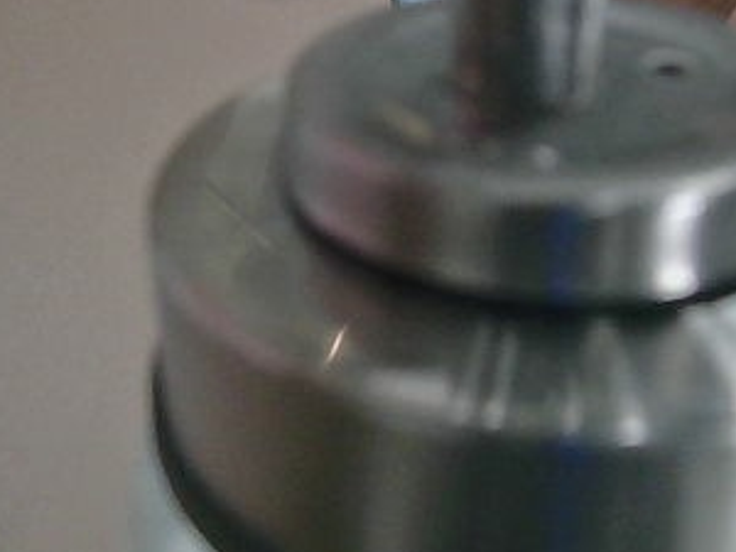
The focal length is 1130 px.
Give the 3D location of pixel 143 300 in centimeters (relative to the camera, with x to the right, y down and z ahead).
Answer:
(-7.0, 0.7, 35.3)

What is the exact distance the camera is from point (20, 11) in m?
0.31

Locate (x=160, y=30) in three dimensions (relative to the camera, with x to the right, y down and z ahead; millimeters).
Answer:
(-70, -83, 381)

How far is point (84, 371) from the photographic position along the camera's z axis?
1.056 ft

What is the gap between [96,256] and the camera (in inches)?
13.11

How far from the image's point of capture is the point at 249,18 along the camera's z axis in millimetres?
442

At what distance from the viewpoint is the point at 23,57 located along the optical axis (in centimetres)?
31.3

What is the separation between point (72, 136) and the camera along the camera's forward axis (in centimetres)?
32.8

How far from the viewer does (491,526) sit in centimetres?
22.9

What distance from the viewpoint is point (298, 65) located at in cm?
31.1

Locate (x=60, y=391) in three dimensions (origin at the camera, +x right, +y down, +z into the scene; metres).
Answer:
(-0.084, 0.031, 0.311)

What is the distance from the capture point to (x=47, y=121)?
32.0 centimetres
